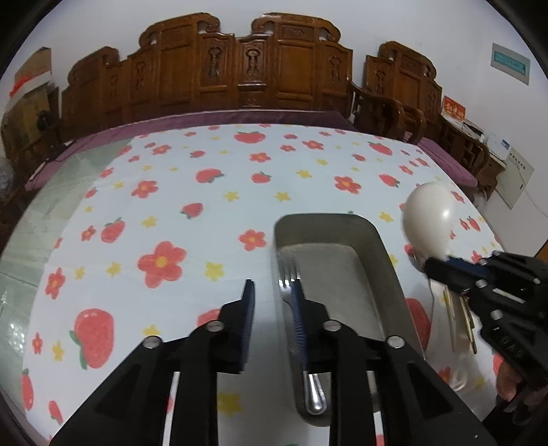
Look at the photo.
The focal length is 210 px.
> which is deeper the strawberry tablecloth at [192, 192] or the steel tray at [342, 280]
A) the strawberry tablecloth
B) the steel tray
A
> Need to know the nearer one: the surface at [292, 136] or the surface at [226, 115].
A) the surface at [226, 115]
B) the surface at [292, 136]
B
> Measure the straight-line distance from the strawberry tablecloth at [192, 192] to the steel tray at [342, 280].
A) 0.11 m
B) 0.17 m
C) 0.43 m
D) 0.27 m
D
